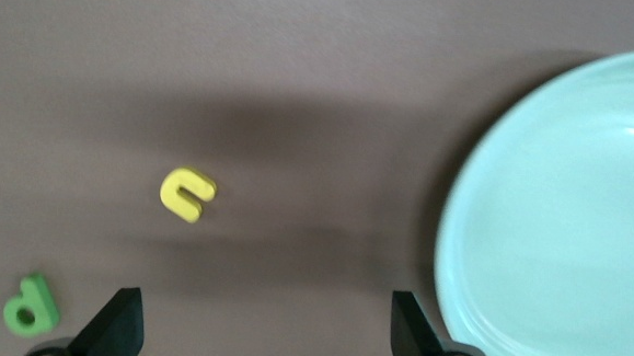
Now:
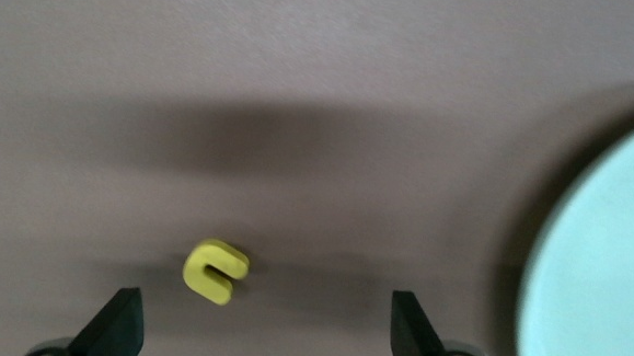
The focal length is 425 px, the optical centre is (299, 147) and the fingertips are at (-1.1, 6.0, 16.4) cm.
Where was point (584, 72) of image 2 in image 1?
[510, 39]
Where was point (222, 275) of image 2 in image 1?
[193, 197]
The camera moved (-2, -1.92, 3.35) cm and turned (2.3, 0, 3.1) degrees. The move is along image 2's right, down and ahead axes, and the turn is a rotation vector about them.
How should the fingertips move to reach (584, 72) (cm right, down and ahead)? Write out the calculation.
In image 1: (510, 39)
Lens distortion: small
With the camera's turn undone = (510, 39) rotated by (-2.3, 0, -3.1) degrees = (502, 46)
Parallax in x = 502 - 584 = -82 px
Pixels from centre = 502 - 299 = 203 px
Depth = (focal length · move right - pixels from centre · move ahead) / parallax = (425 · (-2) - 203 · 3.35) / (-82) = (-850 - 680.05) / (-82) = -1530.05 / (-82) = 18.7 cm
Right of the camera ≈ 12.7 cm
Down from the camera ≈ -3.3 cm
Offset = (right, down, depth) - fingertips = (12.7, -3.3, 18.7) - (-1.1, 6.0, 16.4) = (13.8, -9.3, 2.3) cm
Between the fingers? no
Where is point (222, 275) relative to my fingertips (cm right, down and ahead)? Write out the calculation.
In image 1: (193, 197)
Lens distortion: small
With the camera's turn undone = (193, 197) rotated by (-2.3, 0, -3.1) degrees = (196, 220)
Parallax in y = 220 - 275 = -55 px
Pixels from centre = 220 - 147 = 73 px
Depth = (focal length · move down - pixels from centre · move ahead) / parallax = (425 · (-1.92) - 73 · 3.35) / (-55) = (-816 - 244.55) / (-55) = -1060.55 / (-55) = 19.3 cm
Right of the camera = (x - centre x) · depth / focal length = (222 - 299) · 19.3 / 425 = -3.5 cm
Down from the camera = (y - centre y) · depth / focal length = (275 - 147) · 19.3 / 425 = 5.8 cm
Offset = (right, down, depth) - fingertips = (-3.5, 5.8, 19.3) - (-1.1, 6.0, 16.4) = (-2.4, -0.2, 2.9) cm
Between the fingers? no
